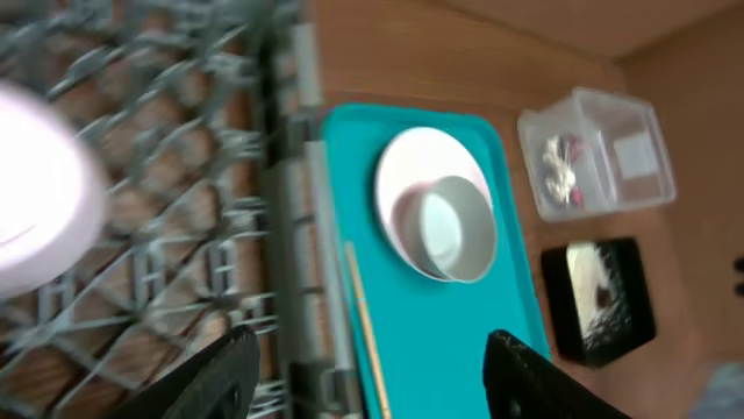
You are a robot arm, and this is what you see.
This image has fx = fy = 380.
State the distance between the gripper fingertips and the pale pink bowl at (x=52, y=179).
196 millimeters.
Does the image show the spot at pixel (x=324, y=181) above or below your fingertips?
Above.
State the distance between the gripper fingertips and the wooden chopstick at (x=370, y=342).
296 millimeters.
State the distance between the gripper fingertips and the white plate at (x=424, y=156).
396 millimeters.
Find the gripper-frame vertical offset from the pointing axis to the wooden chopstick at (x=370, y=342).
Down by 211 millimeters.
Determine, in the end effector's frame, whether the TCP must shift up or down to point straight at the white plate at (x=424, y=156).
Down.
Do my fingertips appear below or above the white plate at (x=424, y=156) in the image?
Below.
